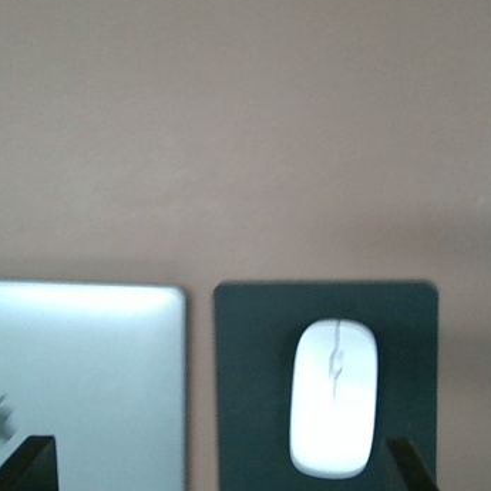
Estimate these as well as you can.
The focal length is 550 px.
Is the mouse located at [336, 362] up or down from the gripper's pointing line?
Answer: down
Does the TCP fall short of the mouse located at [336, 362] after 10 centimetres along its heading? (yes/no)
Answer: yes
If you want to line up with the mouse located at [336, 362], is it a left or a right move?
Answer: right
